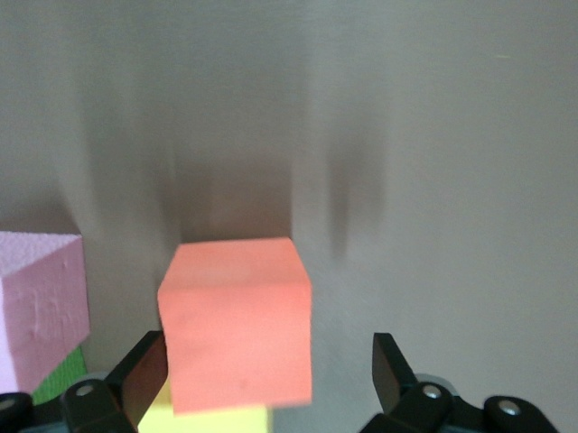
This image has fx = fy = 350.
gripper line to the orange block at column 236, row 322, vertical (wrist cam) - Up: 2.3cm.
sideways offset of the pink block at column 40, row 308 from fingertips - Left: 11.0cm.
the orange block at column 236, row 322 offset from gripper (L/R) - Left: 1.2cm.
